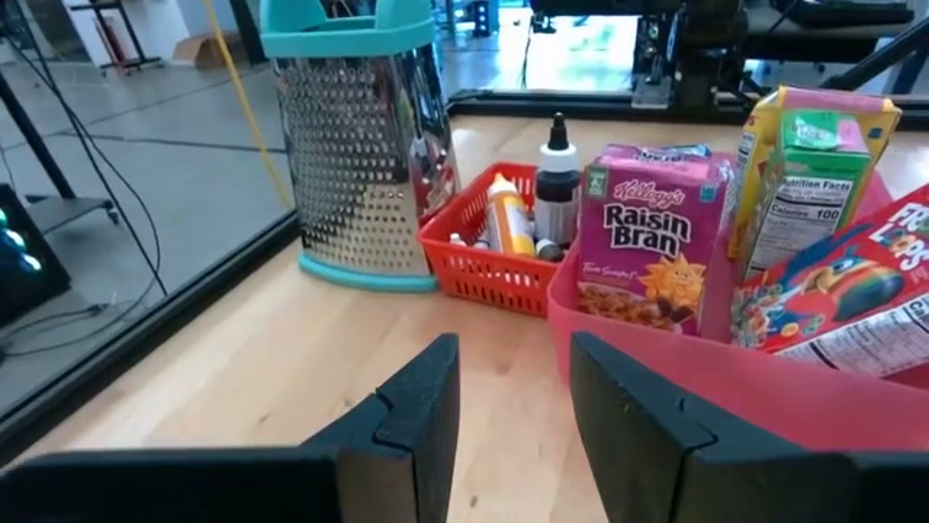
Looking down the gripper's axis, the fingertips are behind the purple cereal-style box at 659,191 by 14.5cm.
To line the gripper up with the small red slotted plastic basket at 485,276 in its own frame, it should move 0.1cm right and 6.7cm down.
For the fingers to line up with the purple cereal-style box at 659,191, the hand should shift 8.8cm right.
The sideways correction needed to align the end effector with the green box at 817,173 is 18.0cm right.
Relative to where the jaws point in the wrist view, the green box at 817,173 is 1.6cm up.
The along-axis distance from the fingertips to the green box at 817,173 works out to 16.0cm.
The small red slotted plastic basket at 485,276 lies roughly 22.8cm from the fingertips.
